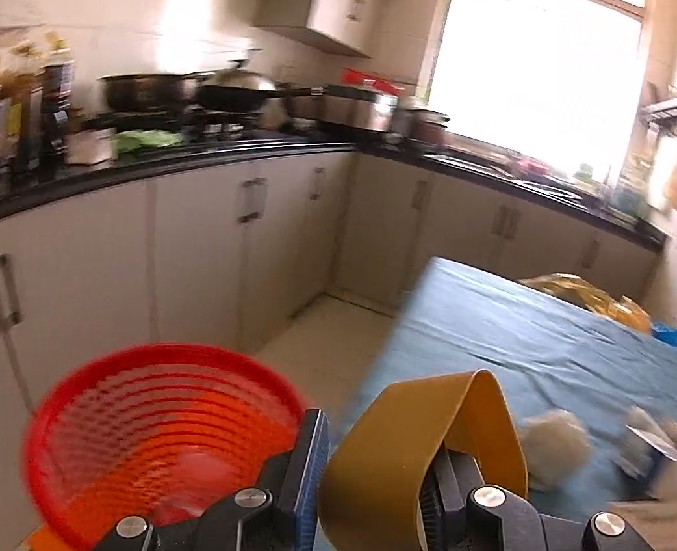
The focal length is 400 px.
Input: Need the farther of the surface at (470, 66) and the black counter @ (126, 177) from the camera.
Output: The farther one is the surface at (470, 66).
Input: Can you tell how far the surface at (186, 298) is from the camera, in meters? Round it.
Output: I'd say 1.01 m.
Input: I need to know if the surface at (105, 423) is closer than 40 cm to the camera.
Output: yes
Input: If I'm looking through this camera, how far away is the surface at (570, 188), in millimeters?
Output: Somewhere near 1816 mm.
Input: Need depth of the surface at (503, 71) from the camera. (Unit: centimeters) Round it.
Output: The surface at (503, 71) sits about 189 cm away.
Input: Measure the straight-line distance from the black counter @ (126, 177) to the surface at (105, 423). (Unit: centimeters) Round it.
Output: Looks like 57 cm.
